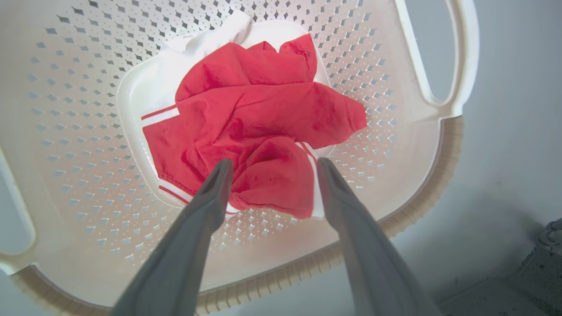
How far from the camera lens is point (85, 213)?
0.163 meters

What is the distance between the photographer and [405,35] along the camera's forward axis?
171mm

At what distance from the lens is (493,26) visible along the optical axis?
0.289m

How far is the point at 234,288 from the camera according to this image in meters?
0.132

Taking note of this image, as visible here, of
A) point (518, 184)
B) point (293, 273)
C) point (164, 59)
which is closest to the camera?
point (293, 273)

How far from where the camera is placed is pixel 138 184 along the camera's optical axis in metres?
0.227

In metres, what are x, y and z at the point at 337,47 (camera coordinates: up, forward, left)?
(0.122, 0.248, -0.067)

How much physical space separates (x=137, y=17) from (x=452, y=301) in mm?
562

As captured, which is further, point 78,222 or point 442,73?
point 442,73

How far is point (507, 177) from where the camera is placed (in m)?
0.314

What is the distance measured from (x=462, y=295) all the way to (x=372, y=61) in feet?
1.319

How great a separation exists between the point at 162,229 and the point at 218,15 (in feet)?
0.735

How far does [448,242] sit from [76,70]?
0.499m

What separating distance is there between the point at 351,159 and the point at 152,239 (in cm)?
21.8

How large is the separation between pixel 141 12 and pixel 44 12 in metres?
0.067

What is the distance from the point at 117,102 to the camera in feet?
0.728

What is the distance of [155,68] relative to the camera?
24.0cm

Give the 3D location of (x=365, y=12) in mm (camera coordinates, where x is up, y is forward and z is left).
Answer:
(131, 199, -80)

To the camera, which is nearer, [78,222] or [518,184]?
[78,222]

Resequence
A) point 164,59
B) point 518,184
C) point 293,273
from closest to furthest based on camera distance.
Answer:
1. point 293,273
2. point 164,59
3. point 518,184

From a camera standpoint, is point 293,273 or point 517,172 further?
point 517,172

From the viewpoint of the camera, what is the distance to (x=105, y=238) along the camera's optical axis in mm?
168

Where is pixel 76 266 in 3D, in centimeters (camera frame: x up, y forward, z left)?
(-7.8, 14.1, 13.9)
